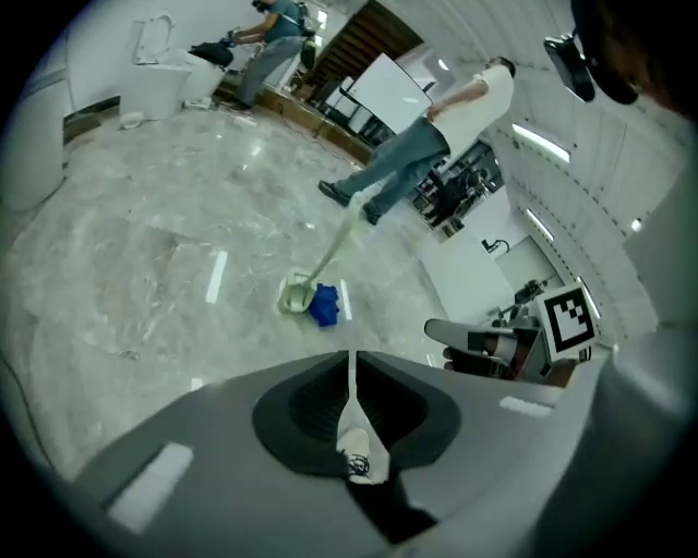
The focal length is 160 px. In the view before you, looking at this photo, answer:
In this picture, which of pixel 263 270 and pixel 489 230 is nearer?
pixel 263 270

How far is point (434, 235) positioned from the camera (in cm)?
305.6

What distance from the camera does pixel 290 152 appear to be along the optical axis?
121.4 centimetres

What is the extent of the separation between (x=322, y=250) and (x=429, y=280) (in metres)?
1.100

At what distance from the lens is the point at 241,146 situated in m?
0.837

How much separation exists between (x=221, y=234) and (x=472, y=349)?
719 mm

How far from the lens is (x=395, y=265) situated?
1.160m

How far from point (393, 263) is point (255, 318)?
95.0 cm

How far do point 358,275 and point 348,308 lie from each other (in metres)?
0.221

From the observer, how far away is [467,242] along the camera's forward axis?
1.259m

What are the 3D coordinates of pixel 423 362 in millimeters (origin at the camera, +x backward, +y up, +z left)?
(-767, -470, -378)

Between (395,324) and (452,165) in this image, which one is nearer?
(395,324)

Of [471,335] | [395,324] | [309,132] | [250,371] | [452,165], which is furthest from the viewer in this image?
[452,165]

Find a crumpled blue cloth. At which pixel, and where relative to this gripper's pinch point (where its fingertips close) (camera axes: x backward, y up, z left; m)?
[324,306], offset (-0.420, -0.056, 0.100)

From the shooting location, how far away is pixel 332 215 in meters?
1.014

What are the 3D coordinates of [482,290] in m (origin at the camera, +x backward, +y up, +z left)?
(-1.103, -0.133, -1.037)

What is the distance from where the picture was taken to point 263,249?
1.889ft

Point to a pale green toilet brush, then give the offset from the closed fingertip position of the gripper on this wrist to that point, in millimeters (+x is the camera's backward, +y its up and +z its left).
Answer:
[297,293], offset (-379, -8, 178)

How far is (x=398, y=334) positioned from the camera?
77.7cm
